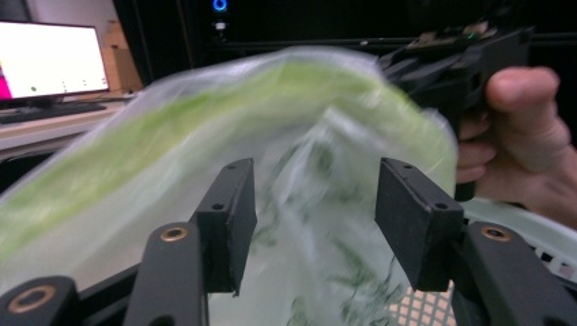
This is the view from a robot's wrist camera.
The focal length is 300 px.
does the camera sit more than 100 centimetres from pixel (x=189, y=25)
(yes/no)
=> yes
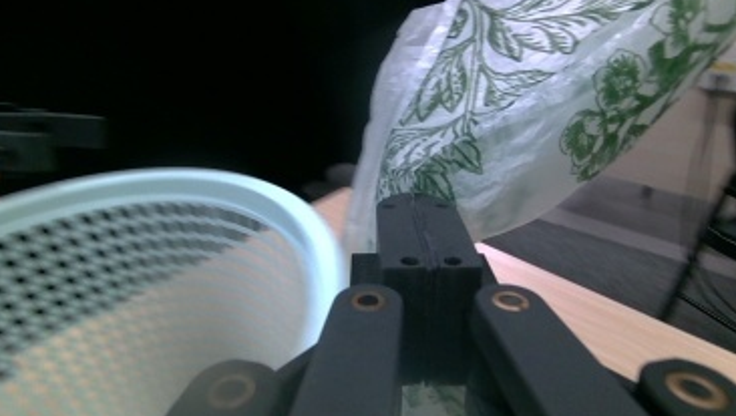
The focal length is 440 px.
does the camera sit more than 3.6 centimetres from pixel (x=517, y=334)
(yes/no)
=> yes
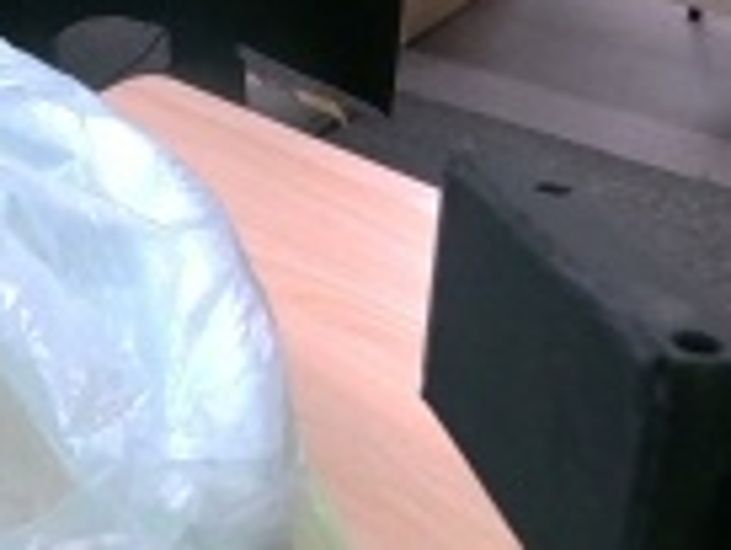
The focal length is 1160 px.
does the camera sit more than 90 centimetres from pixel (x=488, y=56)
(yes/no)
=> yes
